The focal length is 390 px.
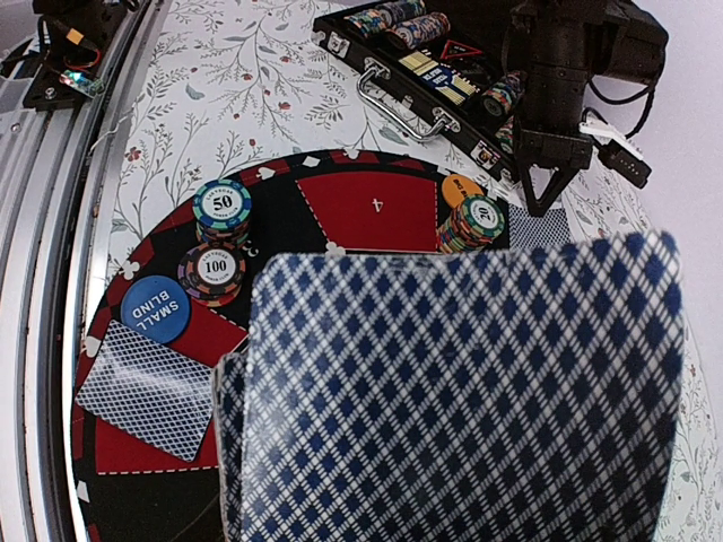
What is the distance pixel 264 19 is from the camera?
0.403 meters

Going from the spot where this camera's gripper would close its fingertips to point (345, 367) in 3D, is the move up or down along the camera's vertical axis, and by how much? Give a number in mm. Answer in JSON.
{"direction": "up", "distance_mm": 39}

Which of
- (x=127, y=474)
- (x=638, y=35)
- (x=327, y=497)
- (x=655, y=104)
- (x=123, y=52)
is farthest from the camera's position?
(x=655, y=104)

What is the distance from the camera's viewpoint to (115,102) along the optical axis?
30.5cm

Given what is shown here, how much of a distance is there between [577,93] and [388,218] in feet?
0.656

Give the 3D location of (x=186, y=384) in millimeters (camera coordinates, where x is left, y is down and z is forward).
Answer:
(109, 72, 213)

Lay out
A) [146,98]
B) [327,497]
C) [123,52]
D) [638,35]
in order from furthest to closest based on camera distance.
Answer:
[123,52], [146,98], [638,35], [327,497]

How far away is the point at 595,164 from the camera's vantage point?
19.84 inches

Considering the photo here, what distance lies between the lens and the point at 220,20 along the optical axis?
37.9 centimetres

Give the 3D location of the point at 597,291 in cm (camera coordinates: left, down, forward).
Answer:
(-2.7, 0.3, 4.0)

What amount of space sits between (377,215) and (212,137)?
159 millimetres

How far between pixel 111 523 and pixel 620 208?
66.5cm

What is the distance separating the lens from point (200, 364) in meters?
0.217

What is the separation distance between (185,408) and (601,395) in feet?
0.757

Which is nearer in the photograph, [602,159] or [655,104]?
[602,159]

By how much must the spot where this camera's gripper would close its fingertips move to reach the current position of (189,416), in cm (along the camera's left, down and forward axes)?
(10.8, 3.8, 11.4)

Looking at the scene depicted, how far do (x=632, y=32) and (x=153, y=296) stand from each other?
42.3cm

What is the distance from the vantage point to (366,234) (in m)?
0.306

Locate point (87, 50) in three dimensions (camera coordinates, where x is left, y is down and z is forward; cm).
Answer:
(28.3, -22.4, 27.9)

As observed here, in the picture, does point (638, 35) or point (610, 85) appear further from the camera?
point (610, 85)

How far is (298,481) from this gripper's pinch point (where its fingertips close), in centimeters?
5.0

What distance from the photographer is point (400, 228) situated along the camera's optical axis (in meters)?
0.320

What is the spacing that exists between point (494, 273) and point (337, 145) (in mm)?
319

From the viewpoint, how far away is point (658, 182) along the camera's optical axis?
481mm

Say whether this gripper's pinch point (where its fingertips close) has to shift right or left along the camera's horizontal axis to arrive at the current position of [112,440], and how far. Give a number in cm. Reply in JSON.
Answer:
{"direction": "left", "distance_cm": 15.4}

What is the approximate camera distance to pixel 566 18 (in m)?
0.227
